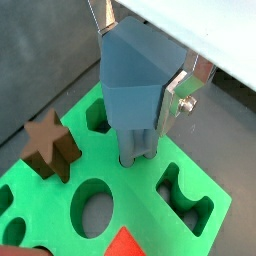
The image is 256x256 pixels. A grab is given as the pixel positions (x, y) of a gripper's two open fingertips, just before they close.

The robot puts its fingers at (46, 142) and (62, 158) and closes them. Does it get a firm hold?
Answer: No

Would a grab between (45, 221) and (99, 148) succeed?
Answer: No

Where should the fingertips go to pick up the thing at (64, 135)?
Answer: [[27, 181], [75, 127]]

